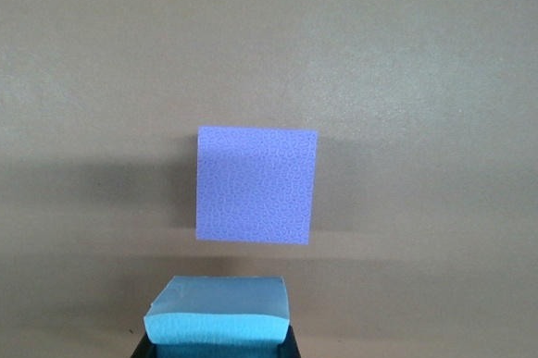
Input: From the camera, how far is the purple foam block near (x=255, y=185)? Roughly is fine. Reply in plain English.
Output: Roughly 7 inches from the viewpoint.
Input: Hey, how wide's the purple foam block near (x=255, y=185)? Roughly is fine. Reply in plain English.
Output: roughly 2 inches
